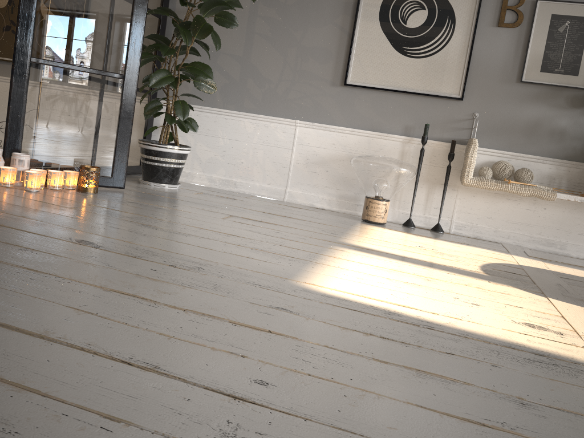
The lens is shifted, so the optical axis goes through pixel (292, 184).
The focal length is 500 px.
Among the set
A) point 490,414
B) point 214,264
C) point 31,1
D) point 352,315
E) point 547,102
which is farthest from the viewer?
point 547,102

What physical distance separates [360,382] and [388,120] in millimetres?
2682

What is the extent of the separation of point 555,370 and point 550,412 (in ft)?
0.85

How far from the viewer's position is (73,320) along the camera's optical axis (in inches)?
43.2

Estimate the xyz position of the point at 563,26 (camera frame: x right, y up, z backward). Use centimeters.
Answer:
(171, 99, -317)

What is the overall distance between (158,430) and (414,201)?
281 cm

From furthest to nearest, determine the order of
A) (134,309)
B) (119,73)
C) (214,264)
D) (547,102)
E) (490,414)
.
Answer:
1. (547,102)
2. (119,73)
3. (214,264)
4. (134,309)
5. (490,414)

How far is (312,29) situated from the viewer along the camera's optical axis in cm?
362

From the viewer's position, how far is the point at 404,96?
3.47 metres

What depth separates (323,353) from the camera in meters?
1.13

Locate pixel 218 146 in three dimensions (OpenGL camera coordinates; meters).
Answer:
(-0.56, 0.29, -3.85)

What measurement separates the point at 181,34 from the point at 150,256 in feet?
5.99

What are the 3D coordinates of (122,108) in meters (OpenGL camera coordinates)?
(-0.98, 0.44, -2.92)

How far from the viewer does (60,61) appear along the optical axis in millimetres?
2742

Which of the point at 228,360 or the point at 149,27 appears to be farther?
the point at 149,27

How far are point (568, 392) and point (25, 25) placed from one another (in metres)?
2.82

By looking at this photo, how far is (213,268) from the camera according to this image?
1.67m

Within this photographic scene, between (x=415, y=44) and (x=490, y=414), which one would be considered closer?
(x=490, y=414)

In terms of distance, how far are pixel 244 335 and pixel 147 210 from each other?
1.47 m

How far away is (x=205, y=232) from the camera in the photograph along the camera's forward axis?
2.19 metres

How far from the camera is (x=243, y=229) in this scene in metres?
2.41

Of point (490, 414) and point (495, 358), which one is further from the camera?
point (495, 358)

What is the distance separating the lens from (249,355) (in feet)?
3.49
